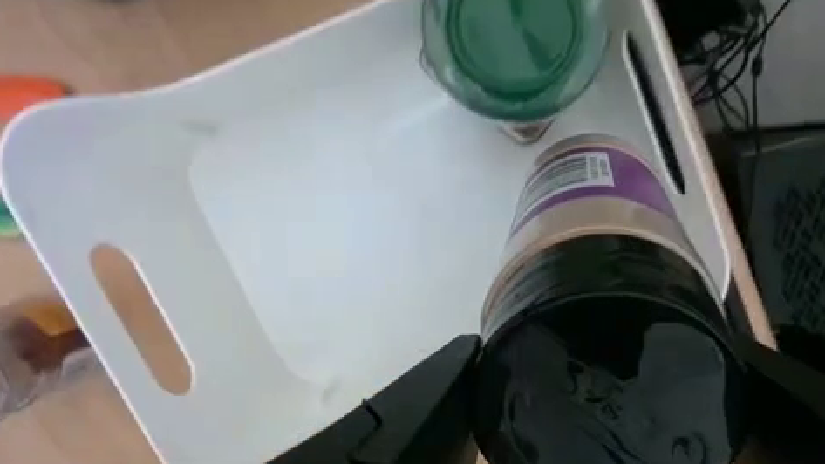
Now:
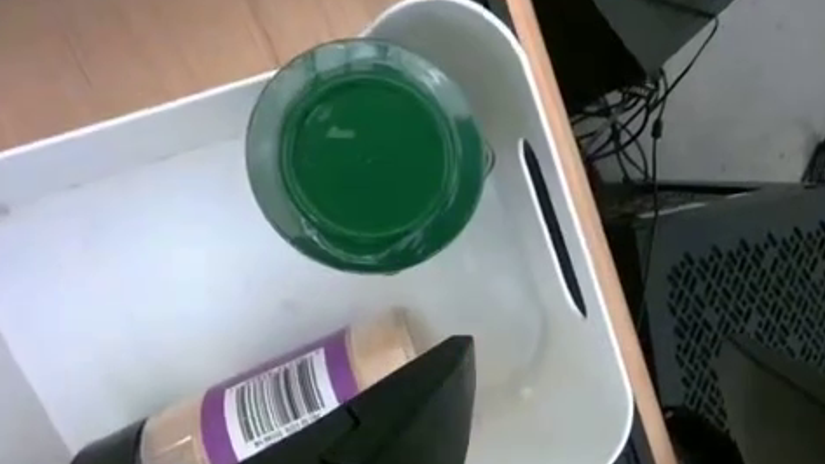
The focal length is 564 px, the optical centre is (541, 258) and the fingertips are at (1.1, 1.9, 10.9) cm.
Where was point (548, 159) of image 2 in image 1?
[650, 46]
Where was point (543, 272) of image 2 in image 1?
[648, 161]
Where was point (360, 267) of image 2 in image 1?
[511, 116]
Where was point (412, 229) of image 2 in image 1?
[552, 80]
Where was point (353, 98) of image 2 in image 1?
out of view
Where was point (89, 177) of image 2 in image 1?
[270, 98]
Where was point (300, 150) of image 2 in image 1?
[464, 23]
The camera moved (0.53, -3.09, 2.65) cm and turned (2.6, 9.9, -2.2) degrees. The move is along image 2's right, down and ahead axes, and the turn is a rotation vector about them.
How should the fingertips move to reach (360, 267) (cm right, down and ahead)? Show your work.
Match in image 1: (511, 116)
Lens distortion: small
Corrected for the turn = (511, 116) rotated by (-2.6, -9.9, 2.2) degrees = (417, 137)
Disparity in y = 137 - 267 = -130 px
Pixels from centre = 137 - 258 = -121 px
Depth = (focal length * move down - pixels from centre * move ahead) / disparity = (564 * (-3.09) - (-121) * 2.65) / (-130) = (-1742.76 - (-320.65)) / (-130) = -1422.11 / (-130) = 10.9 cm
Right of the camera = (x - centre x) * depth / focal length = (360 - 541) * 10.9 / 564 = -3.5 cm
Down from the camera = (y - centre y) * depth / focal length = (267 - 258) * 10.9 / 564 = 0.2 cm
From the fingertips = (right, down, depth) - fingertips = (-3.5, 0.2, 10.9) - (1.1, 1.9, 10.9) = (-4.6, -1.7, 0.0) cm
Would closing now pinch that exact spot? maybe
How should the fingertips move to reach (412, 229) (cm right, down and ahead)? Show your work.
Match in image 1: (552, 80)
Lens distortion: small
Corrected for the turn = (552, 80) rotated by (-2.6, -9.9, 2.2) degrees = (461, 105)
Disparity in y = 105 - 229 = -124 px
Pixels from centre = 105 - 258 = -153 px
Depth = (focal length * move down - pixels from centre * move ahead) / disparity = (564 * (-3.09) - (-153) * 2.65) / (-124) = (-1742.76 - (-405.45)) / (-124) = -1337.31 / (-124) = 10.8 cm
Right of the camera = (x - centre x) * depth / focal length = (412 - 541) * 10.8 / 564 = -2.5 cm
Down from the camera = (y - centre y) * depth / focal length = (229 - 258) * 10.8 / 564 = -0.6 cm
From the fingertips = (right, down, depth) - fingertips = (-2.5, -0.6, 10.8) - (1.1, 1.9, 10.9) = (-3.6, -2.5, -0.1) cm
Would closing now pinch that exact spot? no
